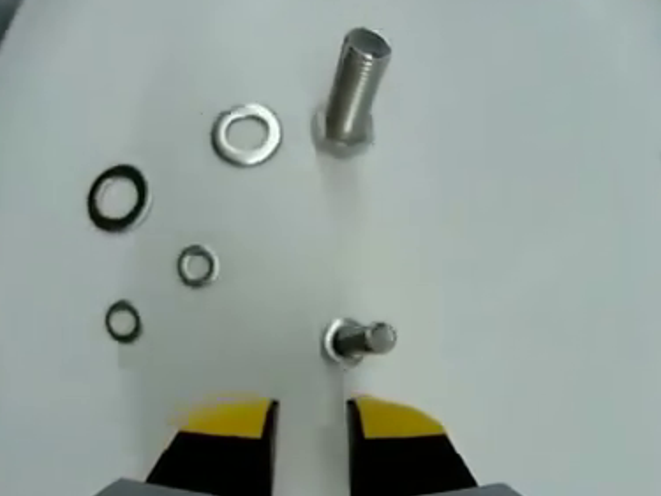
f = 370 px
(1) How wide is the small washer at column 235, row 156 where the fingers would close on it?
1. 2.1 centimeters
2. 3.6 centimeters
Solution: 2
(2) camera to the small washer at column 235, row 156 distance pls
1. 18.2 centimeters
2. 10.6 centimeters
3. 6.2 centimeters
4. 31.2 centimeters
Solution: 1
